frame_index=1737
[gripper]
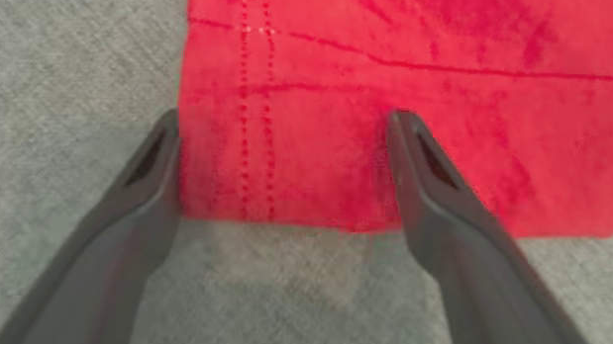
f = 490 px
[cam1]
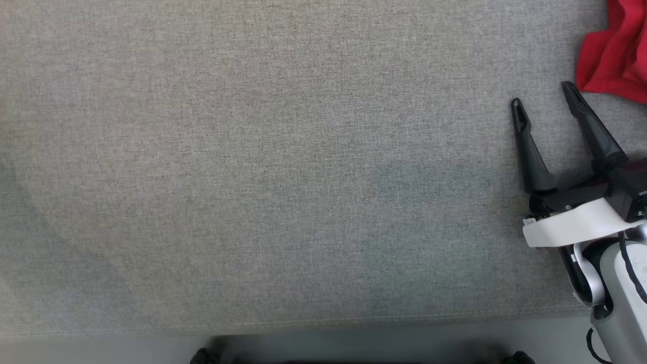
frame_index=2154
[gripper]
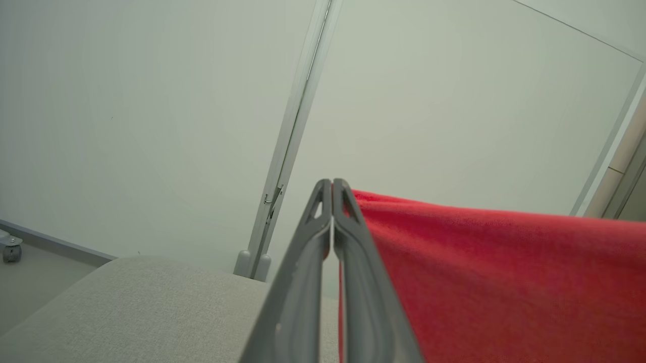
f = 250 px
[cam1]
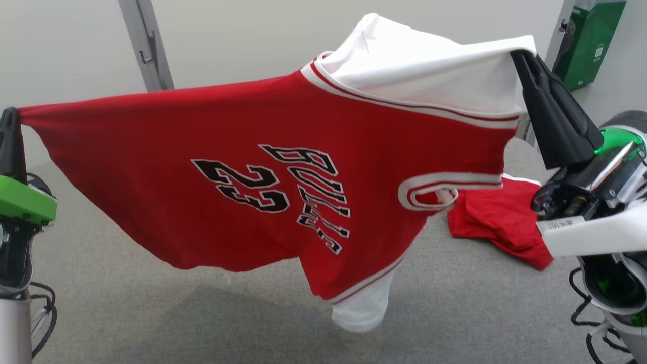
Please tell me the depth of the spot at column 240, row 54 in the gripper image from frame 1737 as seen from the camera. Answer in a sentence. The camera sees the spot at column 240, row 54 in the gripper image from frame 1737 at a depth of 9.7 cm.
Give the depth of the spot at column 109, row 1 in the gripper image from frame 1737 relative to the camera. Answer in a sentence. Relative to the camera, the spot at column 109, row 1 in the gripper image from frame 1737 sits at a depth of 9.5 cm.
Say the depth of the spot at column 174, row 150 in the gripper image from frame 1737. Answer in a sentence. Relative to the camera, the spot at column 174, row 150 in the gripper image from frame 1737 sits at a depth of 8.7 cm.
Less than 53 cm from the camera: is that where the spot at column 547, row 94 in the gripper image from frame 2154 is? Nope.
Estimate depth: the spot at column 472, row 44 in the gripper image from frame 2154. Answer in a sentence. The z-distance from the camera to the spot at column 472, row 44 in the gripper image from frame 2154 is 65.3 cm.
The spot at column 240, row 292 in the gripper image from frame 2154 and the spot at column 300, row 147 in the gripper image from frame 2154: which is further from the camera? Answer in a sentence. Of the spot at column 240, row 292 in the gripper image from frame 2154 and the spot at column 300, row 147 in the gripper image from frame 2154, the one with the larger depth is the spot at column 300, row 147 in the gripper image from frame 2154.
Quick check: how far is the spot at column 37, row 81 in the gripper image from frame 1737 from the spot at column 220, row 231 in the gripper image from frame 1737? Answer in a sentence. The vector from the spot at column 37, row 81 in the gripper image from frame 1737 to the spot at column 220, row 231 in the gripper image from frame 1737 has a length of 4.7 cm.
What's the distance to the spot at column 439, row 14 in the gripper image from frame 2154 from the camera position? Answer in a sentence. The spot at column 439, row 14 in the gripper image from frame 2154 sits 63.6 cm from the camera.
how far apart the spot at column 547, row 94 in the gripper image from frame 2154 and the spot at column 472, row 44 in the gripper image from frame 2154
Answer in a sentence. In the real scene, the spot at column 547, row 94 in the gripper image from frame 2154 and the spot at column 472, row 44 in the gripper image from frame 2154 are separated by 27.4 cm, point to point.
